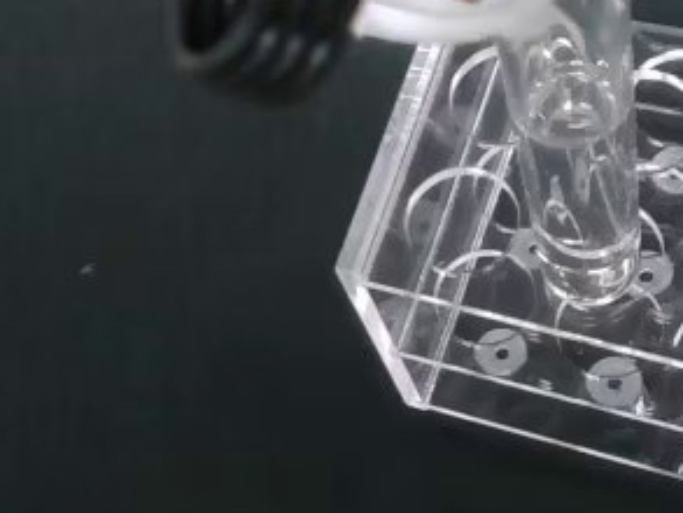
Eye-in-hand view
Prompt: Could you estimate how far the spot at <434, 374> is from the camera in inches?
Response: 11.8 in.

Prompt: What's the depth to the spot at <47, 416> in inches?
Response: 12.5 in.

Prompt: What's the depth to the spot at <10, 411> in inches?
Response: 12.6 in.

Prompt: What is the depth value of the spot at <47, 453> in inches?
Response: 12.3 in.

